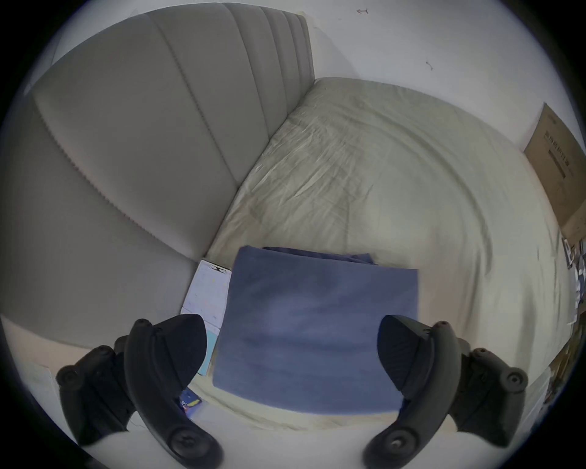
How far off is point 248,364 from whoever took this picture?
0.169 m or so.

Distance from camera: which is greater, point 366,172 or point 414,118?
Point 414,118 sits farther back.

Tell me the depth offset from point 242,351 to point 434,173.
Depth difference is 0.087 m.

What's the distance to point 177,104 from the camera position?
It's about 0.129 m away.

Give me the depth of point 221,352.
Around 0.178 m.

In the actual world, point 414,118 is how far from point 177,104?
0.598 m or so.

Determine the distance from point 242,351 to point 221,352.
~0.031 m

